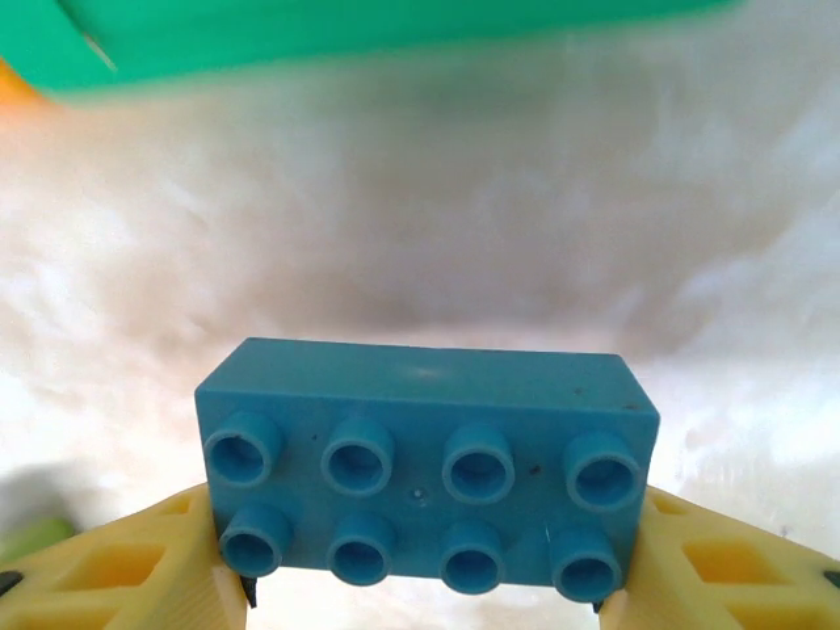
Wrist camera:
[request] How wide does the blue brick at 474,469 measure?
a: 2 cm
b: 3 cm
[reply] b
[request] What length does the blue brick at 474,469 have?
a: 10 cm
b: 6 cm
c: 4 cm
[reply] b
